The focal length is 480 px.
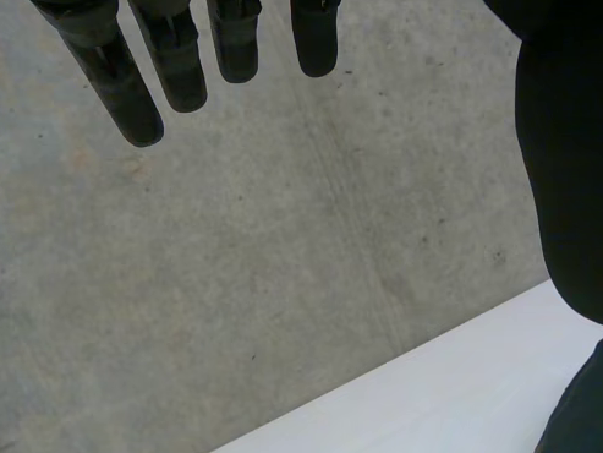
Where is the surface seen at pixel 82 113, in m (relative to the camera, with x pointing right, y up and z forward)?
(-0.276, 0.142, 0.627)

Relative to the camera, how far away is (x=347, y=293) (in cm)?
71.1

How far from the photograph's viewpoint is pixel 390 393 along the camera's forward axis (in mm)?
652

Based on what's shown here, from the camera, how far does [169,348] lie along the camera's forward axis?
66.3cm

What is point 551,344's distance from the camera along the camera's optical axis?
0.633 meters

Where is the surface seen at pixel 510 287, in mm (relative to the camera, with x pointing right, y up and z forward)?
(344, -100, 767)

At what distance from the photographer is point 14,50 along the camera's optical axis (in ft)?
1.996

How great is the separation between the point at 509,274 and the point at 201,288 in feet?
1.602

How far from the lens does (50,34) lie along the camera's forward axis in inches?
24.21

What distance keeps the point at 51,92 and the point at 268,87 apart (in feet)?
0.889

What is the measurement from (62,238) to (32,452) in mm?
288

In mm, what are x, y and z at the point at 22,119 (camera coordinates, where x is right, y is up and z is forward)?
(-343, 131, 614)

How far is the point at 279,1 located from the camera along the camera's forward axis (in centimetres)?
66.9

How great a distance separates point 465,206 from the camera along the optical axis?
0.741 m

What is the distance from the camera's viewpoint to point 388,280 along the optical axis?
0.723m

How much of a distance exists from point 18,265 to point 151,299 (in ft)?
0.542

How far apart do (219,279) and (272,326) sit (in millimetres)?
101

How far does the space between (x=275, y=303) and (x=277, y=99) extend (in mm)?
285
